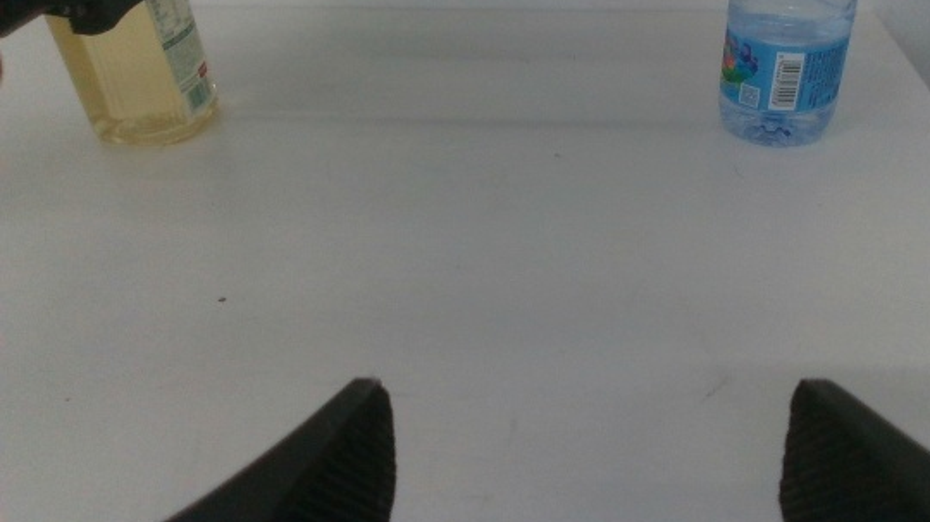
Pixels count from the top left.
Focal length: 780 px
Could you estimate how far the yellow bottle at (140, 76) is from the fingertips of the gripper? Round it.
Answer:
~39 centimeters
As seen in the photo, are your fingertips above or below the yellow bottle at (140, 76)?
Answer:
below
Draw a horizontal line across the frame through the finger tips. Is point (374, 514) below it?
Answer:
yes
